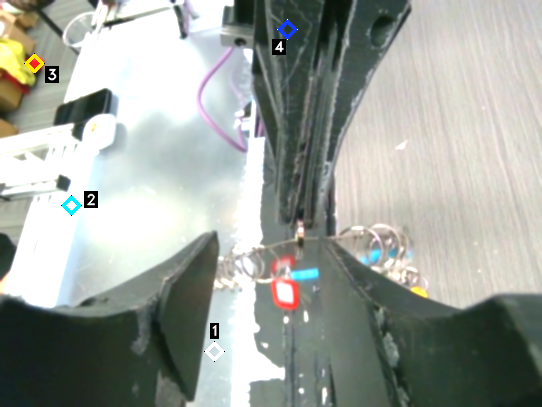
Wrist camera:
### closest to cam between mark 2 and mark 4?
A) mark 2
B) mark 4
B

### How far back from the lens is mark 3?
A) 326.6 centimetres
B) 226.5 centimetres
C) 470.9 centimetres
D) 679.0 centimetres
B

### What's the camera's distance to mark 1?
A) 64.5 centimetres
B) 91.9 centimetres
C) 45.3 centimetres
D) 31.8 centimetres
C

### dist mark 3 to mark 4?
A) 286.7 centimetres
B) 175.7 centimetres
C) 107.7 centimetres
A

